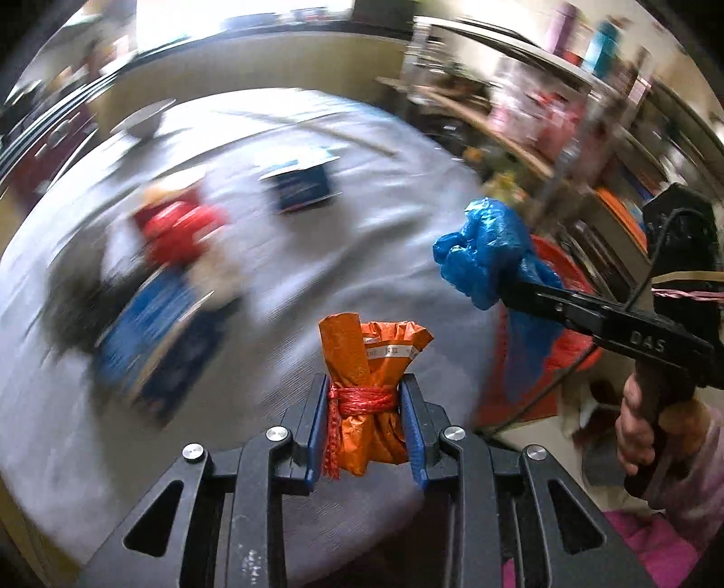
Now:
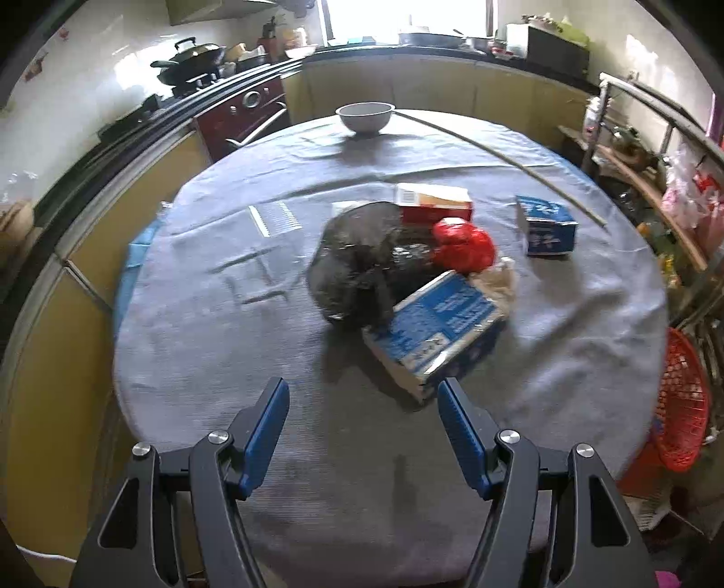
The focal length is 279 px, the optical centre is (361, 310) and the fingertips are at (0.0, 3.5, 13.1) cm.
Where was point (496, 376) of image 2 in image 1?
[233, 367]
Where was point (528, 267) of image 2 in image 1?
[276, 227]
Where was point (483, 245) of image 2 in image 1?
[192, 227]
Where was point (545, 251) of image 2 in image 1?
[301, 201]
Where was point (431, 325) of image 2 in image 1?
[133, 339]
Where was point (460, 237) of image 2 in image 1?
[162, 229]
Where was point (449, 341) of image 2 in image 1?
[149, 350]
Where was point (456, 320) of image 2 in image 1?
[155, 325]
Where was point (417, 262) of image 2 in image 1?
[134, 270]
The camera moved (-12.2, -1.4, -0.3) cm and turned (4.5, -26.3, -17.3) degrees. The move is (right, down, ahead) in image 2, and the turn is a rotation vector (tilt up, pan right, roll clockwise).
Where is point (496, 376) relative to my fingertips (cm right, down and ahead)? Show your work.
In image 1: (233, 367)
Lens distortion: too large to triangulate
Depth by eye: about 20.2 cm
Right of the camera: about 11.0 cm
Down from the camera: about 5.3 cm
Offset = (right, down, depth) - fingertips = (11.0, 5.3, 20.2) - (0.0, 3.5, 13.1) = (11.0, 1.8, 7.1) cm
Between the fingers? no
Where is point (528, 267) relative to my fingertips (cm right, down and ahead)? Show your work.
In image 1: (276, 227)
Lens distortion: too large to triangulate
Depth by eye: about 26.1 cm
Right of the camera: about 18.2 cm
Down from the camera: about -4.7 cm
Offset = (right, down, depth) - fingertips = (18.2, -4.7, 26.1) - (0.0, 3.5, 13.1) = (18.2, -8.2, 13.0) cm
Between the fingers? no
